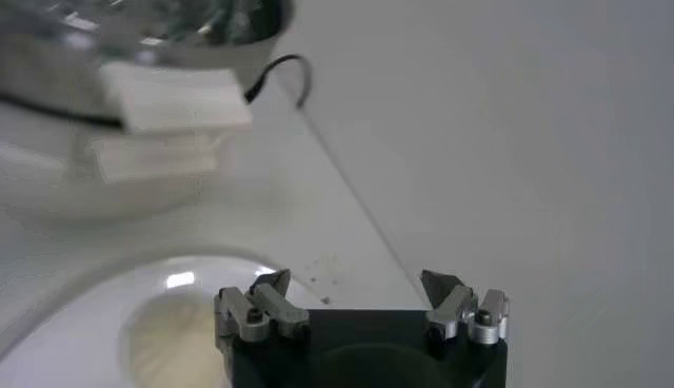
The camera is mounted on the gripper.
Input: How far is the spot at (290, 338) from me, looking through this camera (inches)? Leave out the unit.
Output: 5.7
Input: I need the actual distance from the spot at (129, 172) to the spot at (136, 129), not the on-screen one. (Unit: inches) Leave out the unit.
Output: 2.1
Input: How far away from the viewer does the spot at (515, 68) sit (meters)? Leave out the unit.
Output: 0.369
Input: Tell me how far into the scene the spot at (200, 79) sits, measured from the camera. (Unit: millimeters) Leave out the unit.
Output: 211
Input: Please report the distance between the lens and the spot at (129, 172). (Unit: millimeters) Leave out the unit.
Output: 230
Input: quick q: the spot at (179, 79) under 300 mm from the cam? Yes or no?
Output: yes
